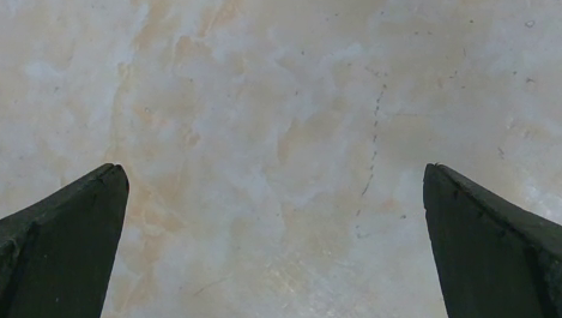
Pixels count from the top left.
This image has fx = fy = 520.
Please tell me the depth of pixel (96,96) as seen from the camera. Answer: ~267 mm.
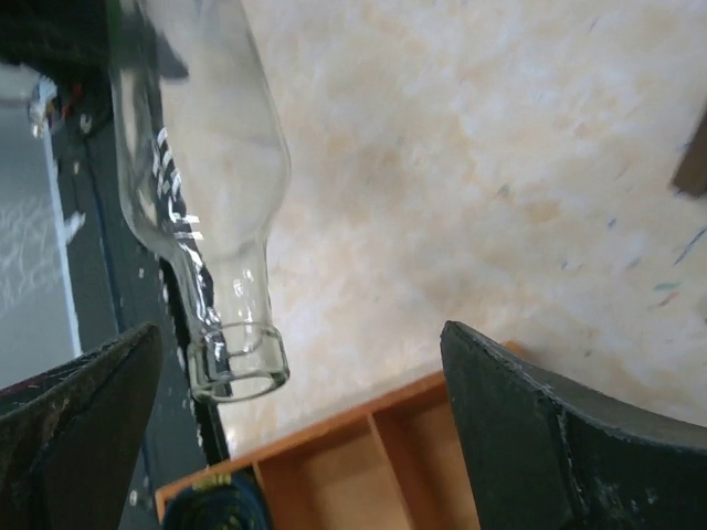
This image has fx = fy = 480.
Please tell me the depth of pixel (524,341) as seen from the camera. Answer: ~295 mm.
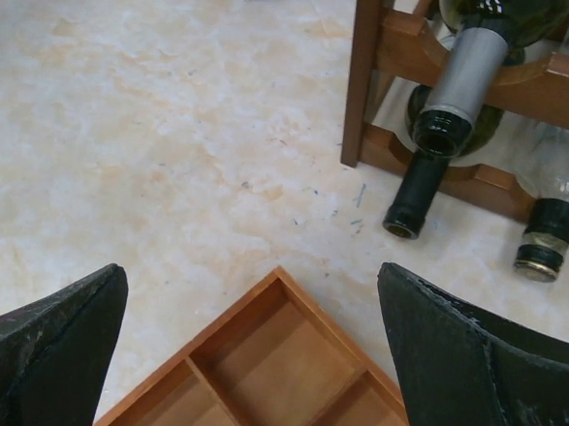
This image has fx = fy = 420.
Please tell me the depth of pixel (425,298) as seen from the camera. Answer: ~112 mm.
